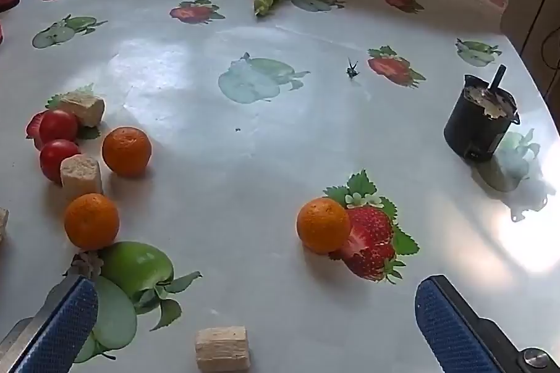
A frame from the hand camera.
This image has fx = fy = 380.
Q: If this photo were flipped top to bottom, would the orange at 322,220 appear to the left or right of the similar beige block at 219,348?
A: Right
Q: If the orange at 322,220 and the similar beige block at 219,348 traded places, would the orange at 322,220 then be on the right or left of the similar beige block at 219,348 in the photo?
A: Left
